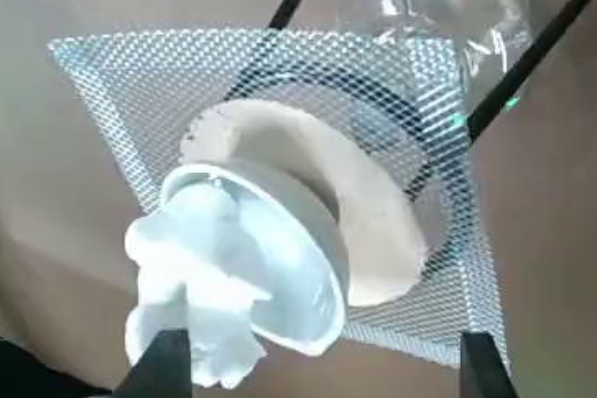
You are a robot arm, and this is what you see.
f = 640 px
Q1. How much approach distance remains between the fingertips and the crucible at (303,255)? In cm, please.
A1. roughly 0.7 cm

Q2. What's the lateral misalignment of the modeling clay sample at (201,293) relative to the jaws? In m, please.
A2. left 0.031 m

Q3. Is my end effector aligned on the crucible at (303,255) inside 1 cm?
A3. no

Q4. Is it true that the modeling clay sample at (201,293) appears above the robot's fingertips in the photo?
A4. yes

